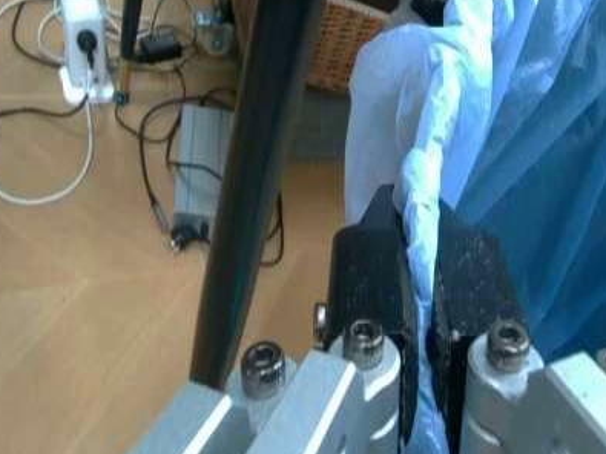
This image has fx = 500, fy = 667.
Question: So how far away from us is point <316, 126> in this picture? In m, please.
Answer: 1.160

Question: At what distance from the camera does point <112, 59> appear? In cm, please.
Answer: 117.2

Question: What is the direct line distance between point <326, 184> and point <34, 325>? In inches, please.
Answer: 24.2

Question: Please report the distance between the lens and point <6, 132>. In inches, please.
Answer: 41.4

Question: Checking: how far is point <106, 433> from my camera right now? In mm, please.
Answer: 796

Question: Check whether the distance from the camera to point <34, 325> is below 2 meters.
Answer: yep

